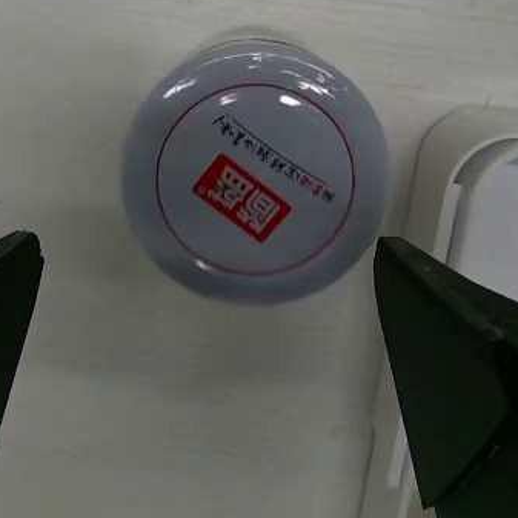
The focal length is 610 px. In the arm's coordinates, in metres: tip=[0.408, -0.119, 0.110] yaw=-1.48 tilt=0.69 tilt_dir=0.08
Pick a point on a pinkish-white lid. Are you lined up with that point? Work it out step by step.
Pinkish-white lid: pixel (259, 183)
Going straight down, the gripper lands at: (203, 248)
Gap right in the image ≈ 0.013 m
Gap up in the image ≈ 0.018 m
Image right, in the arm's axes = (cos(yaw), sin(yaw)) = (cos(-1.48), sin(-1.48)) = (0.091, -0.996)
Image up, in the arm's axes = (-sin(yaw), cos(yaw)) = (0.996, 0.091)
Move = gap right × image right + gap up × image up = 0.013 × (0.091, -0.996) + 0.018 × (0.996, 0.091) = (0.019, -0.011) m
Goal = tip + move = (0.408, -0.119) + (0.019, -0.011) = (0.427, -0.130) m
Distance to move = √(0.019² + (-0.011)²) = 0.022 m
Lined up (within 0.02 m)? 0.022 ≥ 0.02, so no
